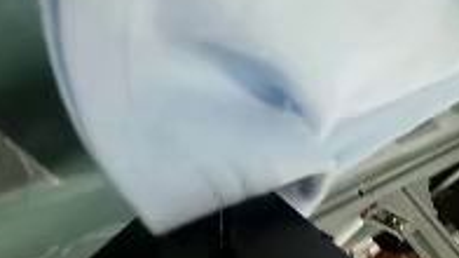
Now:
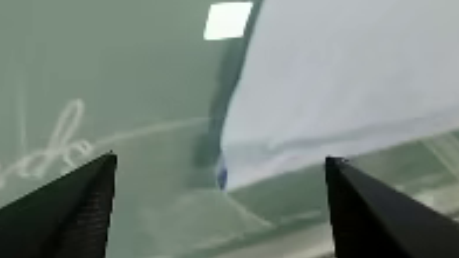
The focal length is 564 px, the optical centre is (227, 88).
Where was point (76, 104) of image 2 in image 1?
out of view
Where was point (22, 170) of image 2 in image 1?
out of view
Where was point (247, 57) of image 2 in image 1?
out of view
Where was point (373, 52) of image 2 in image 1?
out of view
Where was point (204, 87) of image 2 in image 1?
out of view
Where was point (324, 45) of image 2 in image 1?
out of view
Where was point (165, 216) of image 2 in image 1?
out of view
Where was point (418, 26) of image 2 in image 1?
out of view
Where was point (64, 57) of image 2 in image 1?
out of view
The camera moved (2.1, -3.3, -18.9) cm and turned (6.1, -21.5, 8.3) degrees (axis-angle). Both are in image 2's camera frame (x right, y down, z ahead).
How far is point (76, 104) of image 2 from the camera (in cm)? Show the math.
Match in image 1: out of view, so can't triangulate
Depth ≈ 23.3 cm
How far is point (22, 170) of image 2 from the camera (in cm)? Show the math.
Match in image 1: out of view, so can't triangulate
Depth ≈ 24.4 cm
